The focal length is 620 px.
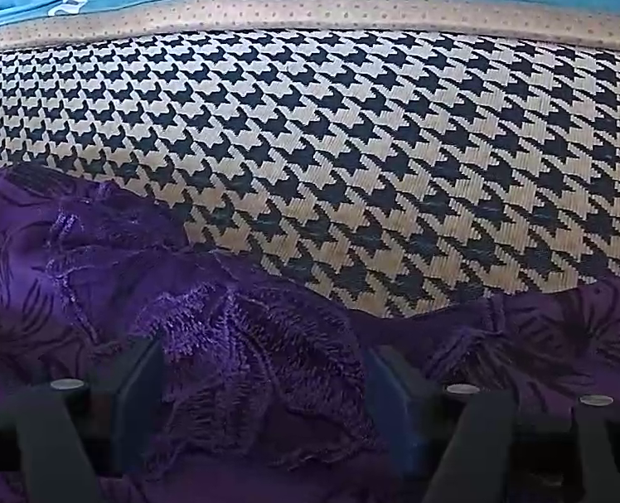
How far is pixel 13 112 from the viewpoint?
41.4cm

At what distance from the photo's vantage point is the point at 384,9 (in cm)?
37.0

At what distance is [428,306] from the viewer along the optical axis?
24.1 cm

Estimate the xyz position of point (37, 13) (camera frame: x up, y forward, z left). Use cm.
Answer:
(21.8, 50.0, 24.9)

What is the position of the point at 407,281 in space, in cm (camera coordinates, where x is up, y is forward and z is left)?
(-1.2, 25.1, -4.0)

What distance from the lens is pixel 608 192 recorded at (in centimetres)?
25.3

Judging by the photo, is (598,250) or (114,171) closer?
(598,250)

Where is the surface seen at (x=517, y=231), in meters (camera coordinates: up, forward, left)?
(0.008, 0.252, -0.088)

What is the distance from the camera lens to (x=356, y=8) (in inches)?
14.82

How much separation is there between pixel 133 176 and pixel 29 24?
274 millimetres

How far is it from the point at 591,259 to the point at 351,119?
0.479ft

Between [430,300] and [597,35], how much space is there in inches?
8.07

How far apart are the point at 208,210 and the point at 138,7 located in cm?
23.9

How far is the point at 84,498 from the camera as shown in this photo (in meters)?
0.063

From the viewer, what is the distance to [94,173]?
13.43 inches

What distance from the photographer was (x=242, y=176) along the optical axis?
1.021ft

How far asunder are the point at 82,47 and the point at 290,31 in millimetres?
183

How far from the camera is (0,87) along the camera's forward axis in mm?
450

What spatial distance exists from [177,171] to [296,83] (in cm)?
8.8

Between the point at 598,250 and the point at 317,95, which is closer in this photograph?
the point at 598,250
